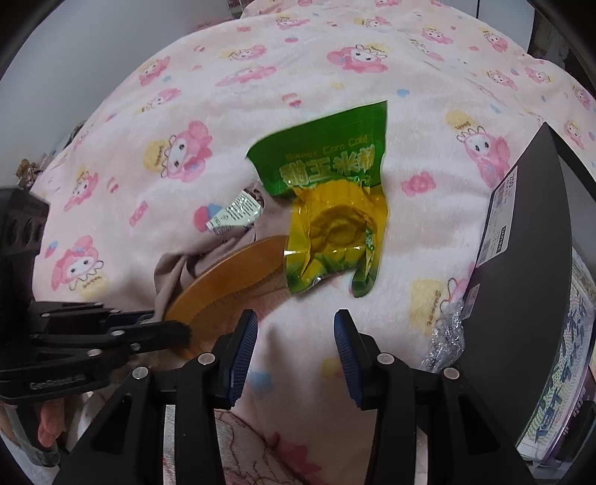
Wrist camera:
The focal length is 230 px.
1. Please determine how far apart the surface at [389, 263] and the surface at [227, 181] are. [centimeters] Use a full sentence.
The vector from the surface at [389, 263] to the surface at [227, 181] has a length of 15.9 centimeters.
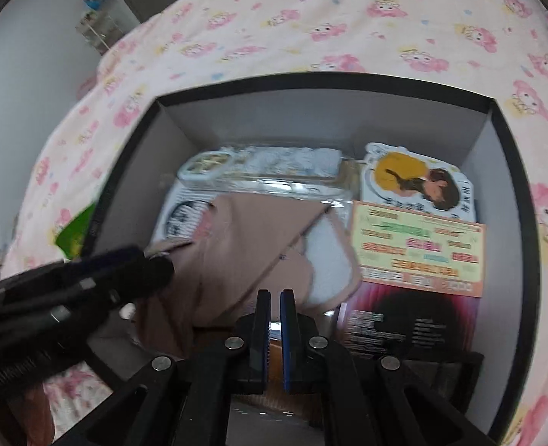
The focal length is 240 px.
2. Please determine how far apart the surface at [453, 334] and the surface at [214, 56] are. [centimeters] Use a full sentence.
The vector from the surface at [453, 334] to the surface at [214, 56] has a length of 52.3 centimeters.
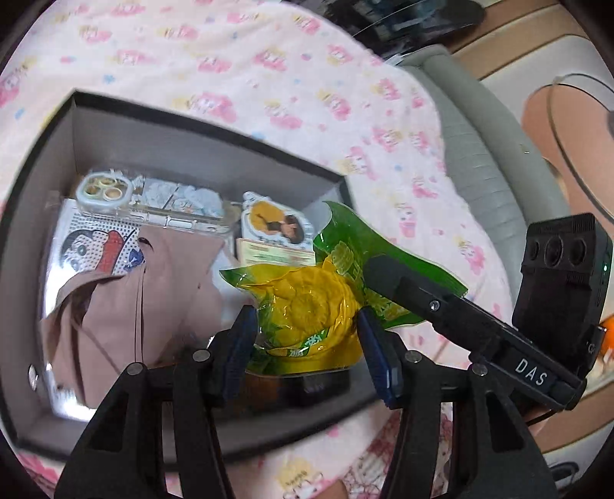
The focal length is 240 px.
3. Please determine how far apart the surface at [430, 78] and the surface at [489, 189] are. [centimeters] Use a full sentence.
The vector from the surface at [430, 78] to the surface at [489, 189] has a length of 66.7 centimeters.
